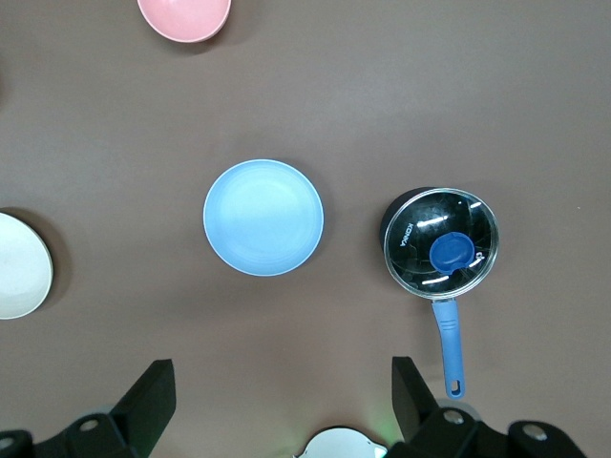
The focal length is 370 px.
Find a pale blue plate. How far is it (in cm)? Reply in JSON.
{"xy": [263, 218], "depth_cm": 62.8}
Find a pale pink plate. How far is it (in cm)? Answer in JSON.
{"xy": [185, 21], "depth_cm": 55.3}
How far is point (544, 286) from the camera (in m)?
0.637
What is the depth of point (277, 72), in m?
0.581
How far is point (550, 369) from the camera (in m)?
0.667
